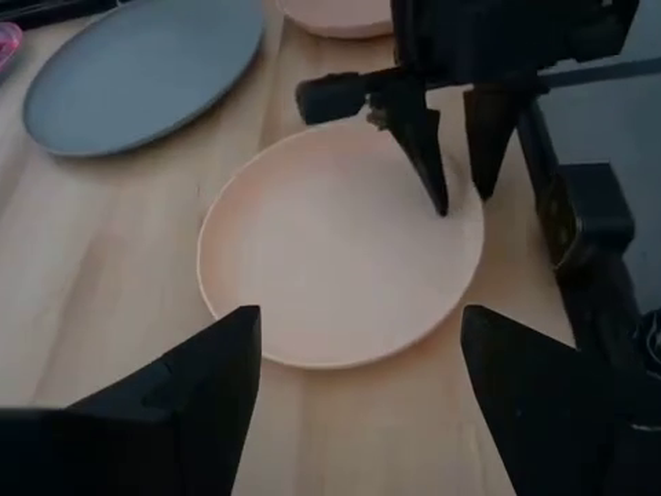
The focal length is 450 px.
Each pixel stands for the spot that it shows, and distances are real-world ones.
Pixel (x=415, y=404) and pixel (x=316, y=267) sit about 11cm from each other.
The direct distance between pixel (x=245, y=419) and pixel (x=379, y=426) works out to 16cm.
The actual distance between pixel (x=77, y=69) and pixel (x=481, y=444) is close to 55cm.
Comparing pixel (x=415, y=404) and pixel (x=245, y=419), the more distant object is pixel (x=415, y=404).
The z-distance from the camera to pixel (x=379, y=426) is 24cm.
